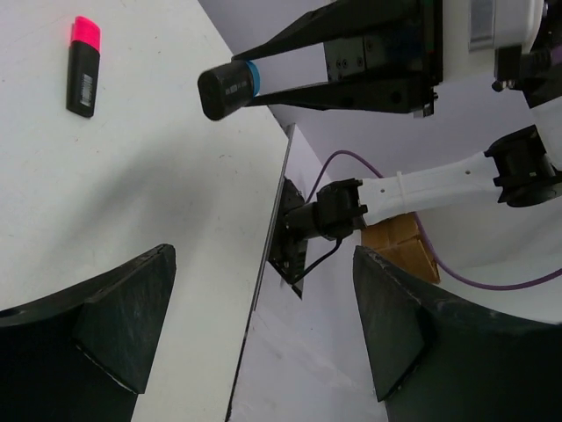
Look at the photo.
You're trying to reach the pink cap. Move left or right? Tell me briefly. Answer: From what I can see, left.
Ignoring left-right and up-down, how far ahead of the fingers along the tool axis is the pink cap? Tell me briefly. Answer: The pink cap: 10.8 inches.
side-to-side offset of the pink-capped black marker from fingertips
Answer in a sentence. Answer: My estimate is 7.1 inches to the left.
